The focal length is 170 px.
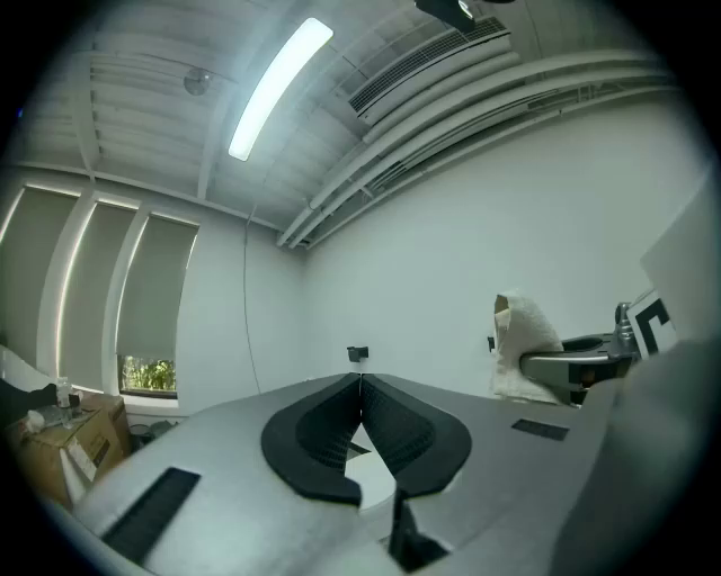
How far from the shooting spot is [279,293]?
2292 millimetres

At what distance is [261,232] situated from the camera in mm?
2287

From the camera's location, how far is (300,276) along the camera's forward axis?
8.492 ft

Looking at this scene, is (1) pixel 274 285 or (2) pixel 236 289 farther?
(1) pixel 274 285

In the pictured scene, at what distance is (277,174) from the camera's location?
1679 mm

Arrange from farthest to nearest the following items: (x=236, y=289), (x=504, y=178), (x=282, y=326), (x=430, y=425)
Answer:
(x=282, y=326) → (x=236, y=289) → (x=504, y=178) → (x=430, y=425)

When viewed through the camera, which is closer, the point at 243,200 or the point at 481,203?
the point at 481,203

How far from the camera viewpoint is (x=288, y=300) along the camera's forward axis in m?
2.357

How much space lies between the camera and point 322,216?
1.930 metres

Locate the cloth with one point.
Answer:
(526, 348)

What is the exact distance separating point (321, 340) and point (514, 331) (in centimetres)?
211.0

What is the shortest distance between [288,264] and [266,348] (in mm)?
1260

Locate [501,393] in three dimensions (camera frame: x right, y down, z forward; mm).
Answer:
(170, 128, 149)

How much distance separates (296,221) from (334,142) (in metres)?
1.008

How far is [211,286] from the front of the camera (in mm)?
1660

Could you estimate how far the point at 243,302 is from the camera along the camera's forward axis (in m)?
1.916

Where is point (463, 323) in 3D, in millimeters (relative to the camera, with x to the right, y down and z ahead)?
(707, 249, 1047)

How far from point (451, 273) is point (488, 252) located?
305 millimetres
